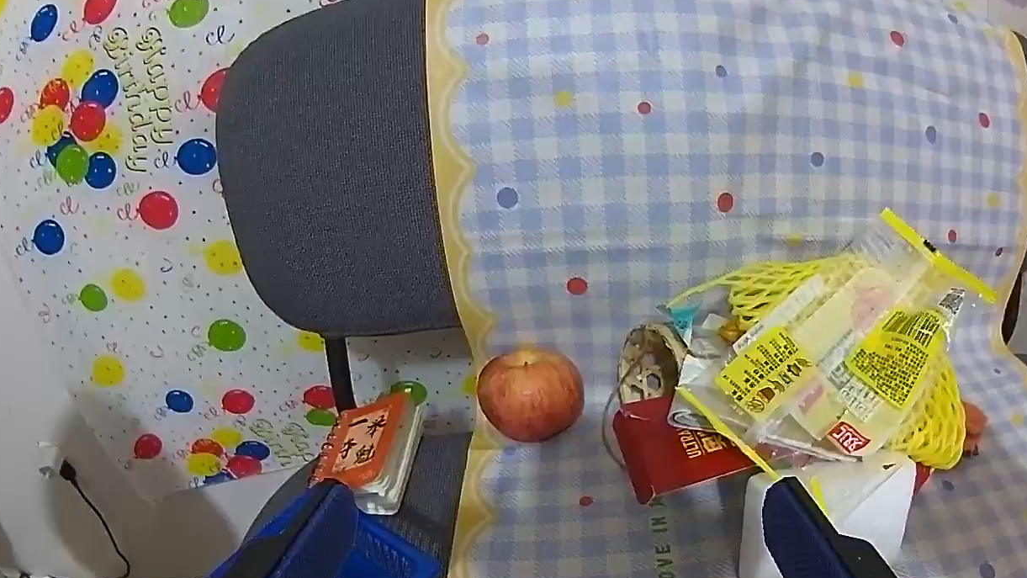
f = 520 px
Input: If the robot clears objects from right to left in the image, which does it pick first, the red packet at [680, 462] or the orange spiral notepad?
Output: The red packet
Input: To touch the red packet at [680, 462] and then the orange spiral notepad, should the gripper travel to the left or right?
Output: Left
